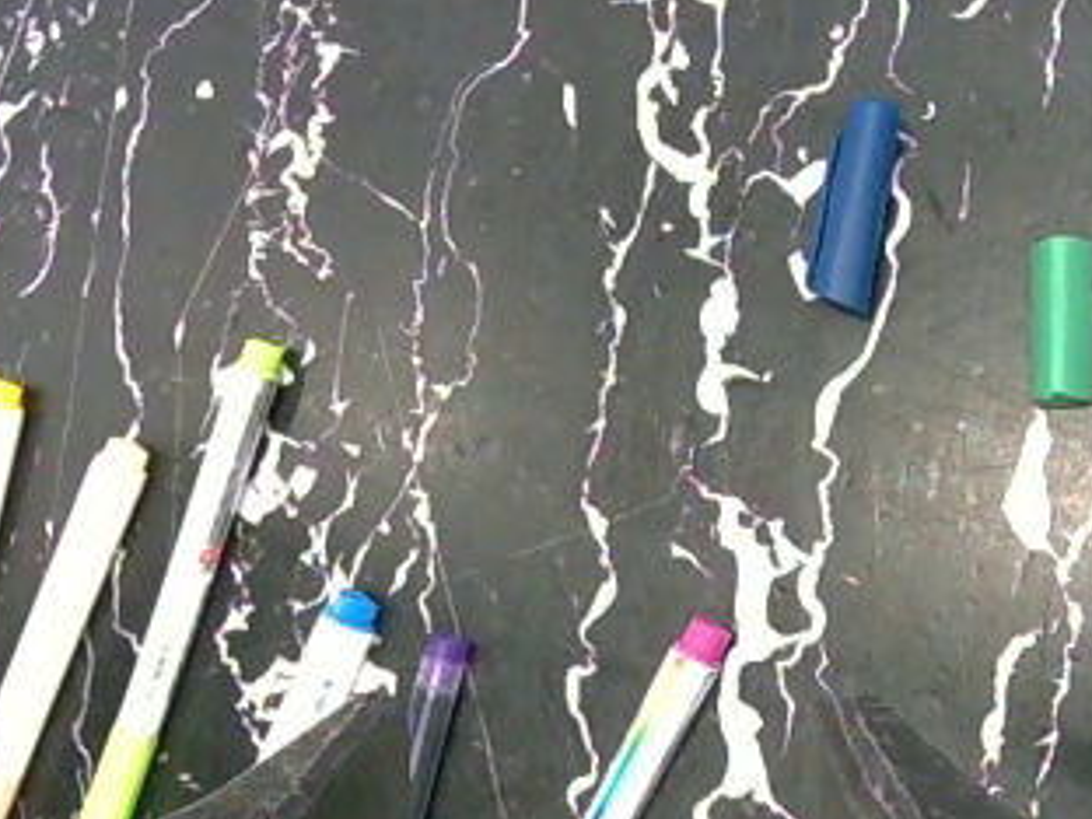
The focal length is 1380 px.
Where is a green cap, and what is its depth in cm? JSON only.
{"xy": [1062, 323], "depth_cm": 25.8}
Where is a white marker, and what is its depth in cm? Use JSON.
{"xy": [110, 488], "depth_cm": 33.7}
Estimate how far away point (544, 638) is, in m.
0.303
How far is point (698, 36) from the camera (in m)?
0.295
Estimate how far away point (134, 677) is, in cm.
33.3
